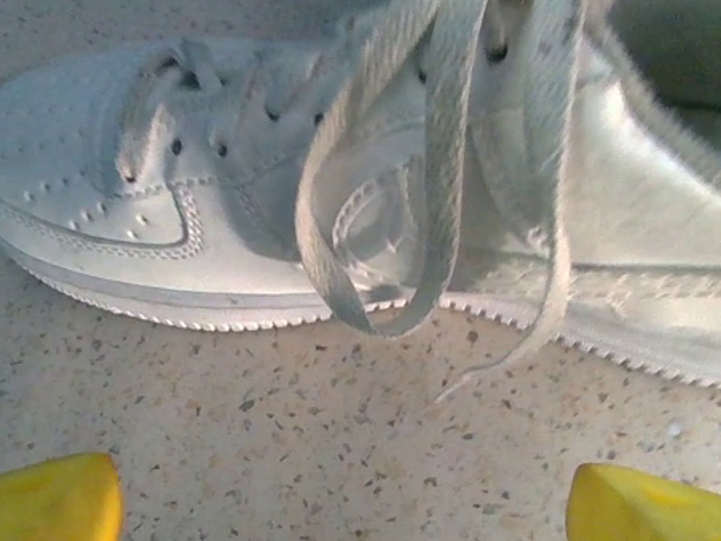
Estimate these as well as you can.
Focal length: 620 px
gripper-frame offset to the light shoe seen at 619,185: 5 centimetres to the right, then 4 centimetres up, then 4 centimetres forward
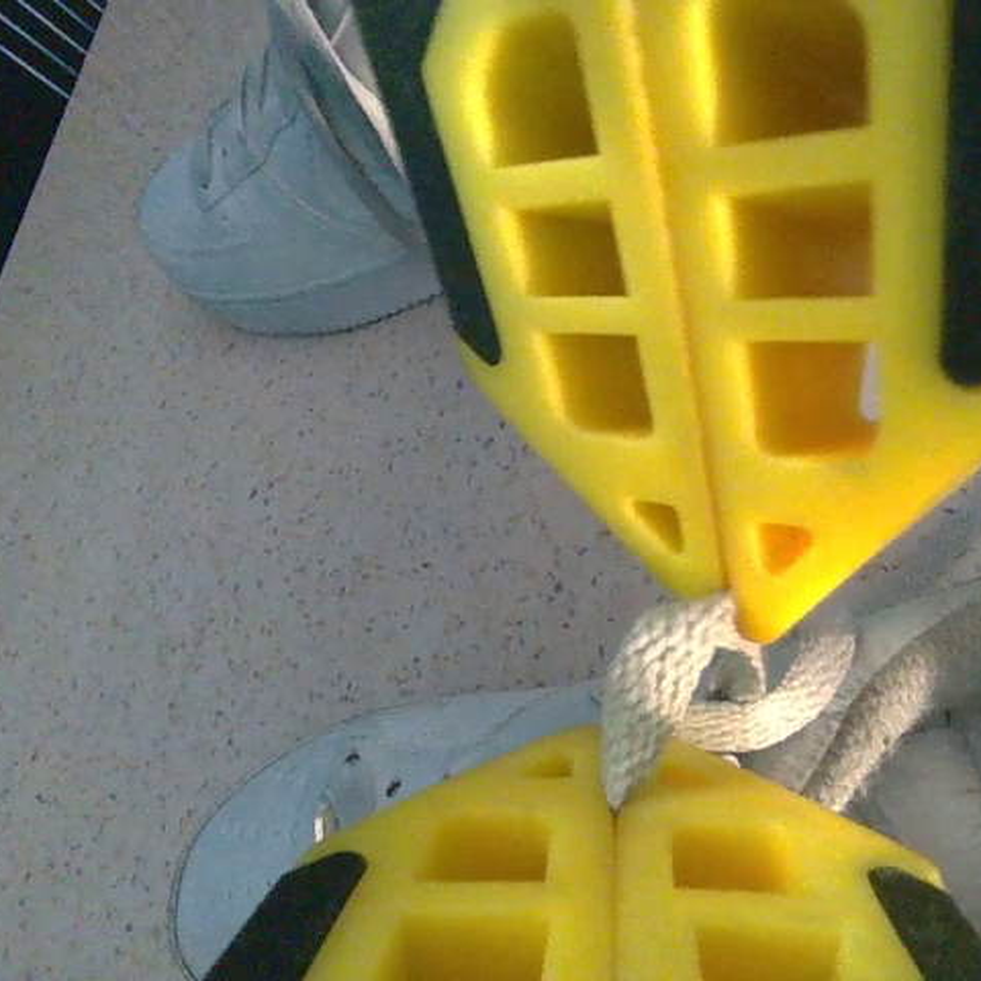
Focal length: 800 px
gripper-frame offset to the shoe seen at 276,219: 11 centimetres to the left, then 3 centimetres up, then 20 centimetres forward
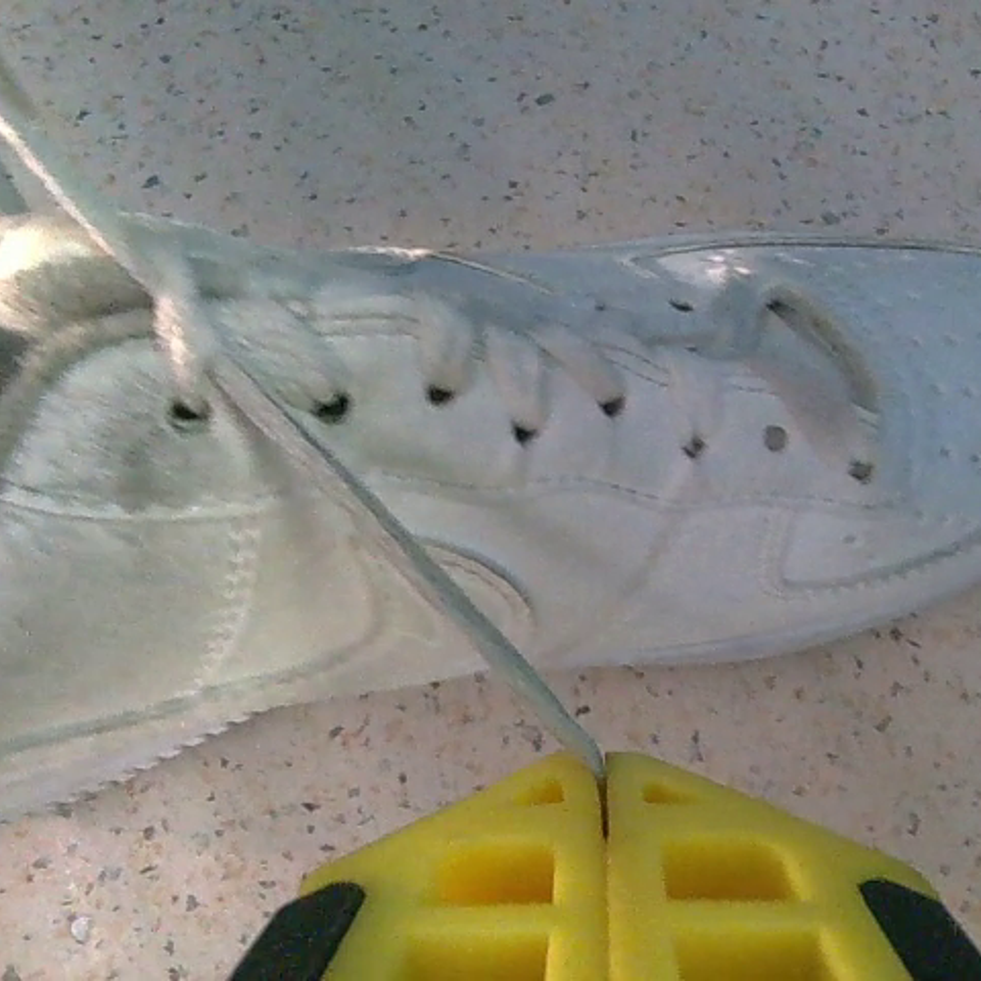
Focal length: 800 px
gripper-frame offset to the shoe seen at 720,448: 2 centimetres to the right, then 3 centimetres up, then 4 centimetres forward
